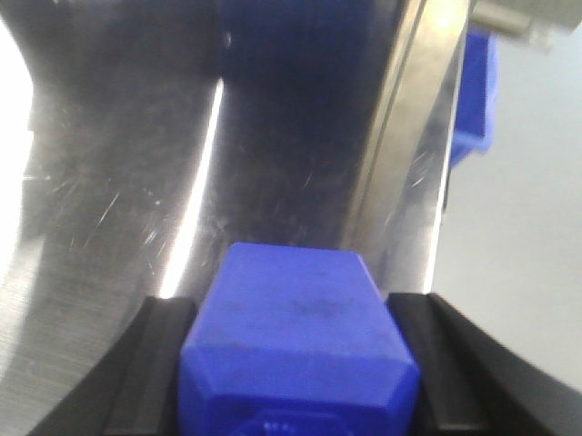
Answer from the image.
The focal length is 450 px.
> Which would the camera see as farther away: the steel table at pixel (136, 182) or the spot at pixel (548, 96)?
the spot at pixel (548, 96)
